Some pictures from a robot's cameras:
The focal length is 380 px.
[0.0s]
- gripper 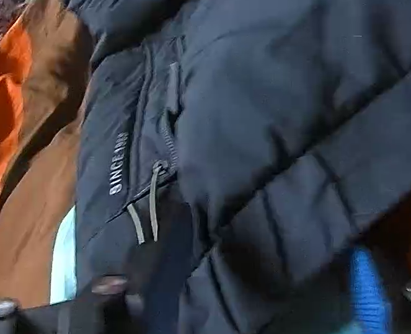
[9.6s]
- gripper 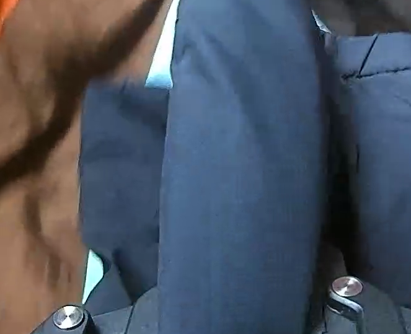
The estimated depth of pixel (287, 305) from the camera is 71 mm.
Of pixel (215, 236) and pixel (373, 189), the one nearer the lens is pixel (215, 236).
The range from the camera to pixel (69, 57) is 344 mm.
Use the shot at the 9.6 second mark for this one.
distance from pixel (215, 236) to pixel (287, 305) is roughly 20 mm
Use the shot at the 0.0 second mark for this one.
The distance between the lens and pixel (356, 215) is 98 mm.
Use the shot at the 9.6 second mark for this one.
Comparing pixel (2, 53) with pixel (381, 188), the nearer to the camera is pixel (381, 188).
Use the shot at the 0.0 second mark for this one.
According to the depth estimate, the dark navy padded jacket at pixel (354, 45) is 114 mm from the camera.
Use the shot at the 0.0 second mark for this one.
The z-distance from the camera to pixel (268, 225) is 116 mm.
